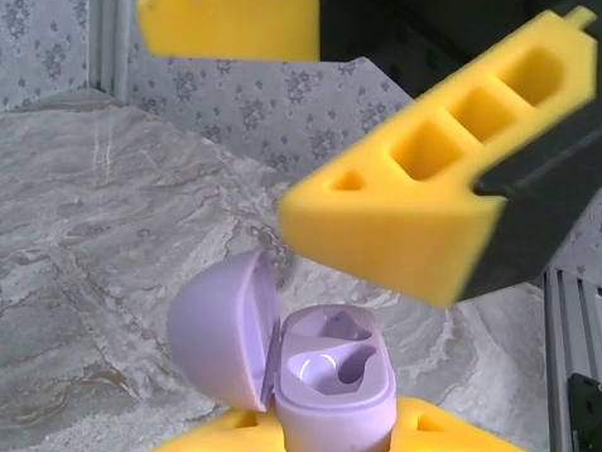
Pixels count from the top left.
Distance of the point at (417,443) from the lens? Give it in cm. Round it.
Answer:
7 centimeters
If you stretched a string from the point at (494,188) straight to the point at (102,440), how long would it be? Give it in cm. Round it.
Answer:
34 centimeters
Estimate depth: the lilac charging case at (330,410). Give it in cm. Round it.
Answer:
7 centimeters
Tell me how far into the scene the point at (545,381) sits, measured from the camera. Give it in cm. Round it.
Answer:
49 centimeters
Which object has the greater depth, the point at (102,440) or the point at (173,178)?
Answer:
The point at (173,178)
